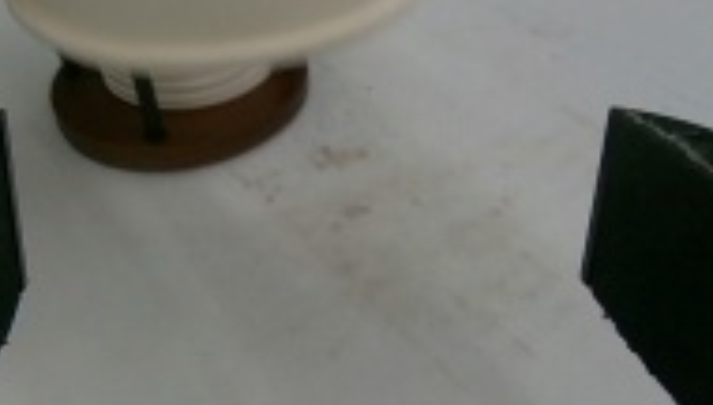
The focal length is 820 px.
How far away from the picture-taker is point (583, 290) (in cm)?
25.8

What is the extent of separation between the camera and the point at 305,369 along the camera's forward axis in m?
0.235

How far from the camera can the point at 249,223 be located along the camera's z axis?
0.922 feet

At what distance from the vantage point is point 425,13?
386mm

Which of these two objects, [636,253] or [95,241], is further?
[95,241]

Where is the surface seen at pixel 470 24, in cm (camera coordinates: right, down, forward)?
(5.0, -8.0, 37.7)

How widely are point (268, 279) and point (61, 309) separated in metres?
0.067

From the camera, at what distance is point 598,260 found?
11.8 cm

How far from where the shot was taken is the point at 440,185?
0.295m

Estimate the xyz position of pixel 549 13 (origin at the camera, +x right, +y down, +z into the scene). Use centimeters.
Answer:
(8.5, -8.5, 38.3)

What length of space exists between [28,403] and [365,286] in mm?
108

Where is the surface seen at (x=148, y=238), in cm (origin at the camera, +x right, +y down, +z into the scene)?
(-7.2, 1.2, 27.6)

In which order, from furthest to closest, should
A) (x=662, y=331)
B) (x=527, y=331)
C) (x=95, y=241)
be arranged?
(x=95, y=241) → (x=527, y=331) → (x=662, y=331)

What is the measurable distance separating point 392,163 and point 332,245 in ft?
0.157

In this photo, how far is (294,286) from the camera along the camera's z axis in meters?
0.259

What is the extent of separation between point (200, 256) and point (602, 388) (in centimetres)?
12.7

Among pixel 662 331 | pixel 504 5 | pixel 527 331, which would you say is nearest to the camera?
pixel 662 331

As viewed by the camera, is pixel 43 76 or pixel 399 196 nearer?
pixel 399 196

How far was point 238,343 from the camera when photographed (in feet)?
0.794

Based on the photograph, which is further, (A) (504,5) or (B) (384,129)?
(A) (504,5)

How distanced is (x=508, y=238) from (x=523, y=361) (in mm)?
50

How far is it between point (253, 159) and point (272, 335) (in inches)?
3.36

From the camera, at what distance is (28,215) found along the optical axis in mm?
285
